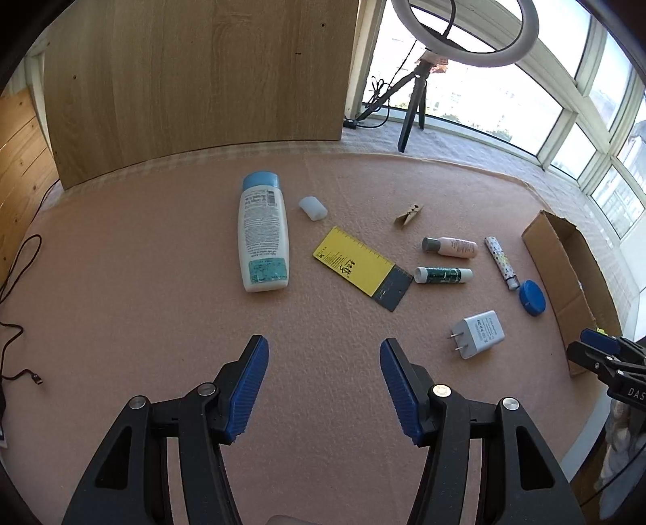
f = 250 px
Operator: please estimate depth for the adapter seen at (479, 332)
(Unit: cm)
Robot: 18.9cm
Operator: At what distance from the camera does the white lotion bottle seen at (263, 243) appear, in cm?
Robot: 20.9cm
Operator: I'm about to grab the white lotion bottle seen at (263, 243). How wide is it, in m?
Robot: 0.045m
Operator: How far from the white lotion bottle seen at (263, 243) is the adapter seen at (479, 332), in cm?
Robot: 20.9cm
